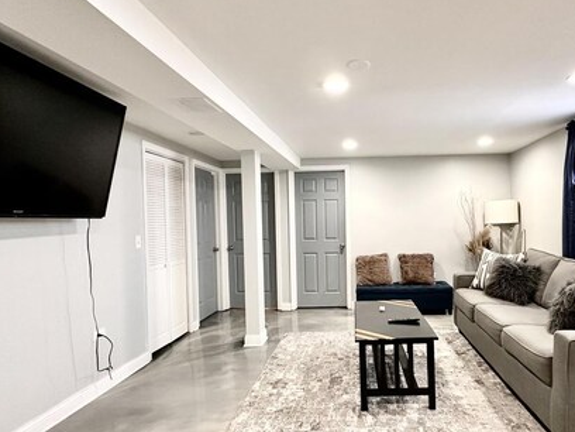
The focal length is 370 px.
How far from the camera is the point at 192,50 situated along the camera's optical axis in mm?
2183

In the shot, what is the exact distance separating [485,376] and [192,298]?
10.9 feet

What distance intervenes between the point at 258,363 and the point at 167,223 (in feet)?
5.92

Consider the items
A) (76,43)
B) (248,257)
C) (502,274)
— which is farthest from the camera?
(248,257)

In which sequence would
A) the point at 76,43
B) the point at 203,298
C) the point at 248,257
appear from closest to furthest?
the point at 76,43
the point at 248,257
the point at 203,298

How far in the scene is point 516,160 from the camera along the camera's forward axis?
15.7ft

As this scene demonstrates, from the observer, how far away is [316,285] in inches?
220

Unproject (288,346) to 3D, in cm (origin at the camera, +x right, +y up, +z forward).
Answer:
(4, -135, 386)

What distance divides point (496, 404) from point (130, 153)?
360 centimetres

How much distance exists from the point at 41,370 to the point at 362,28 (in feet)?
9.21

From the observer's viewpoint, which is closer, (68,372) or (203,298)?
(68,372)

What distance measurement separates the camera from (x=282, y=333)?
437 centimetres

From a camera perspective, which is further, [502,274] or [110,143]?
[502,274]

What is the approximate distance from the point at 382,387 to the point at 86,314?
2.26 m

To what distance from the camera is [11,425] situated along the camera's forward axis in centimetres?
240

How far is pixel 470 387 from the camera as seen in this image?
8.41 feet

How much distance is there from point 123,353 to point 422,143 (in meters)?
3.83

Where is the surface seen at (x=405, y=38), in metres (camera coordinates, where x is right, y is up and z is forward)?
(0.63, 0.92, 1.92)

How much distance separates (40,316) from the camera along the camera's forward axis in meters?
2.66

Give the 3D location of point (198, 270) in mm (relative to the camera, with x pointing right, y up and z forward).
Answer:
(-1068, -693, 4917)

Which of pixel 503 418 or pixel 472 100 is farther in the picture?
pixel 472 100

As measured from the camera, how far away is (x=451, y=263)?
5.14 m

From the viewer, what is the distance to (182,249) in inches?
181
